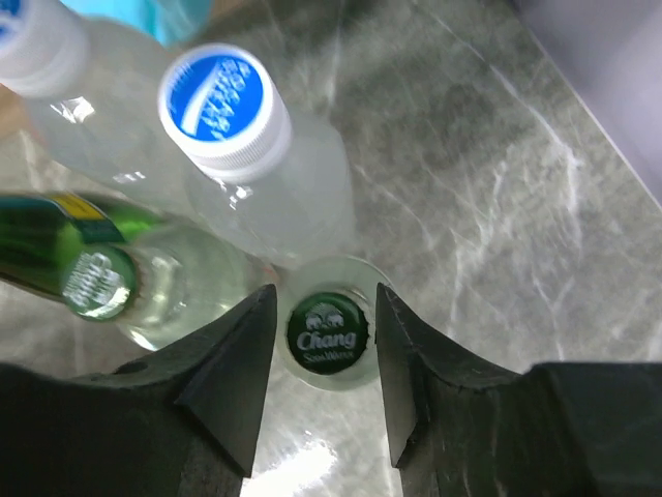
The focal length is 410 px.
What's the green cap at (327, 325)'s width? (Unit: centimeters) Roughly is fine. 3 cm
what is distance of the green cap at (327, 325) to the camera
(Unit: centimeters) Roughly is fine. 13 cm
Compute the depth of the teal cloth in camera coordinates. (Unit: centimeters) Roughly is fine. 28 cm
